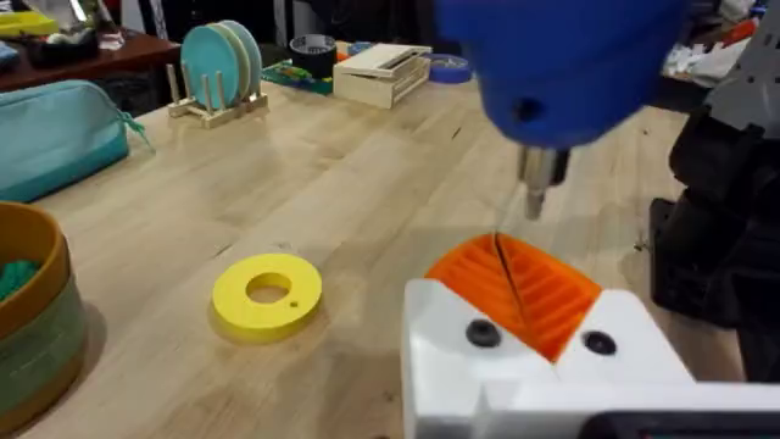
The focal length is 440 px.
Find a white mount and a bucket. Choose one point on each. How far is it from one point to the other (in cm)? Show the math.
White mount: at (634, 360), depth ≈ 11.1 cm
Bucket: at (31, 320), depth ≈ 24.8 cm
Difference in the image plane ≈ 26.2 cm
Depth difference = 24.8 - 11.1 = 13.7 cm
Distance = √(difference in the image plane² + depth difference²) = √(26.2² + 13.7²) = 29.6 cm
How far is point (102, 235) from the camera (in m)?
0.437
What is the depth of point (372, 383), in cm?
32.1
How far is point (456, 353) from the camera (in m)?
0.112
